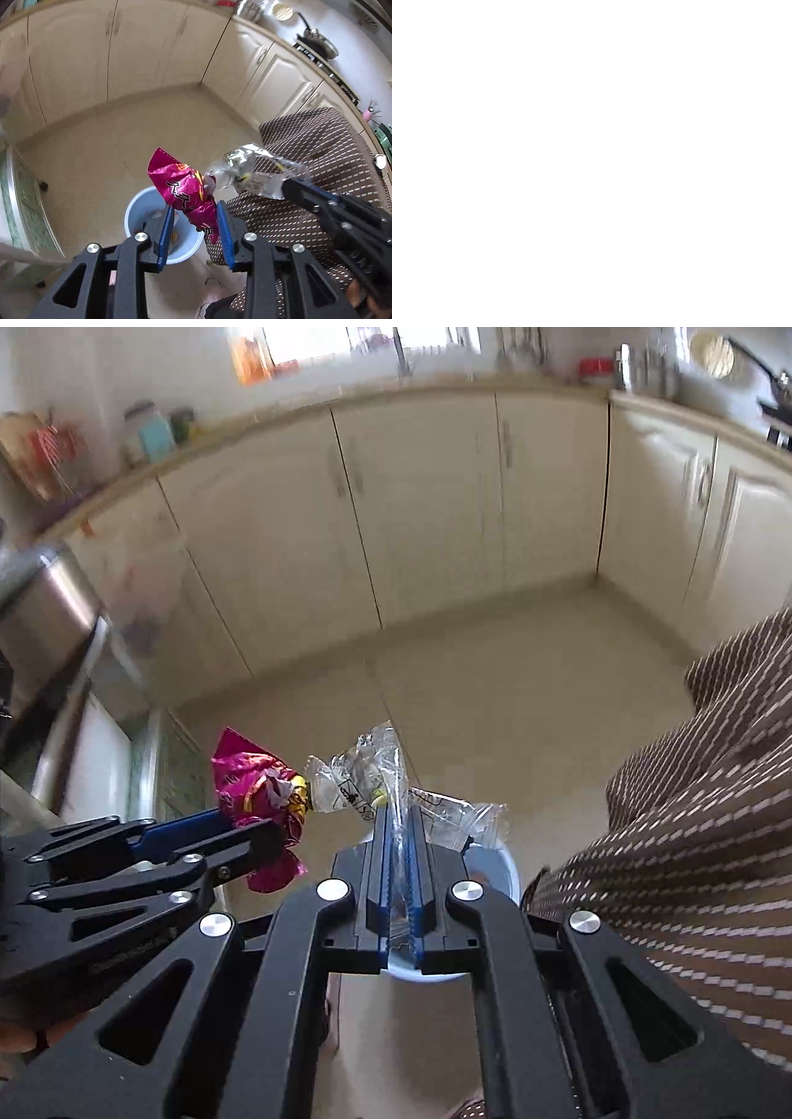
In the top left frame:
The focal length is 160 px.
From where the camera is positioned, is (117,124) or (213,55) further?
(213,55)

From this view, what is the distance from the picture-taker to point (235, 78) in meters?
1.146

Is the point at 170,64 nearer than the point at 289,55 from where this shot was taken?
No

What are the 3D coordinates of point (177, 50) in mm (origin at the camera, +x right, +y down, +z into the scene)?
(-123, -739, 915)

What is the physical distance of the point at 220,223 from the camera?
9.7 cm

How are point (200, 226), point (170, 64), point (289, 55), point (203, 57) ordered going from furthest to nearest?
point (203, 57)
point (170, 64)
point (289, 55)
point (200, 226)

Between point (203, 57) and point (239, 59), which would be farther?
point (203, 57)

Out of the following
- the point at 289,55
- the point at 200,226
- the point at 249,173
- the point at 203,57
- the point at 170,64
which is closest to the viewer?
the point at 200,226

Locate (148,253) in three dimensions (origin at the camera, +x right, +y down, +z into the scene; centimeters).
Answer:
(-2.4, 4.7, 6.9)

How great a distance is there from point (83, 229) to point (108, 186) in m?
0.246

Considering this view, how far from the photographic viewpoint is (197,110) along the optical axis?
4.080 feet

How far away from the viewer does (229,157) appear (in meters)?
0.157

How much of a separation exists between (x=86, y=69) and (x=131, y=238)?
2.982ft

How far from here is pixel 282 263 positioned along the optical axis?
0.058 m

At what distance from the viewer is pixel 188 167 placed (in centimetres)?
12.9

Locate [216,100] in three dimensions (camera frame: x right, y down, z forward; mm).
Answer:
(178, -529, 1379)

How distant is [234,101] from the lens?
1.247 metres

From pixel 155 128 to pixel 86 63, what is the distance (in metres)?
0.593

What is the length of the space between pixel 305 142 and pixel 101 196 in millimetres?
797

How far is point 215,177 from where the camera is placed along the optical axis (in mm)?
140

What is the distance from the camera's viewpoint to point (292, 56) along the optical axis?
2.472ft

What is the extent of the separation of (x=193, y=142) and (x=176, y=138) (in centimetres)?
10.9

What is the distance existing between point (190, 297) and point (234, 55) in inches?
60.39
